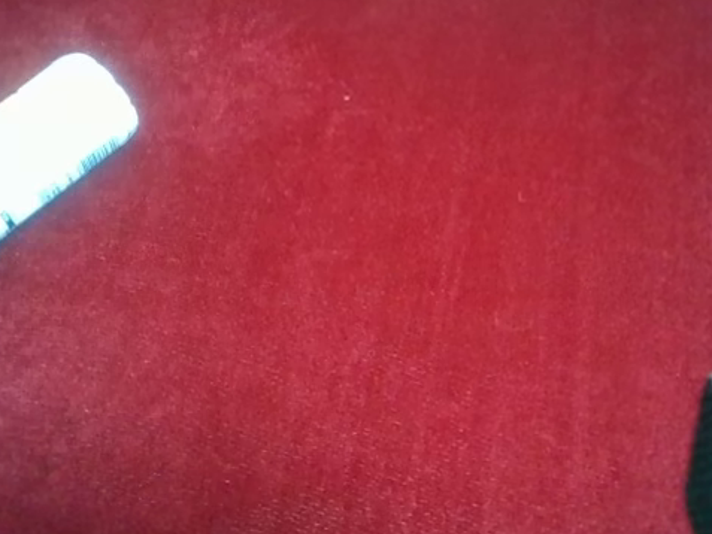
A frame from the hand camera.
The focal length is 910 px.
Given point 167,331 and point 199,2, return the one farther from the camera. point 199,2
Given point 218,48 and point 12,296, return the one farther from the camera. point 218,48
How far away does point 75,530 sit from the point where this was shot, in inches? A rough figure will do. Leave out the unit. 14
What's the range from the camera to point 582,373, in inches? A rough figure will do. Leave out the unit. 15
Distance from camera to point 133,515: does it exceed 20 in? Answer yes or no. no
How much distance lies between point 12,296 and point 133,515, point to point, in inches? A rough figure will do. Leave out the unit. 5
How far is point 218,48 away from point 167,331, in inches? A rough figure will do. Leave out the unit. 7
Distance from point 582,373 to point 199,2, in inches? A rough figure will do. Leave out the unit. 12
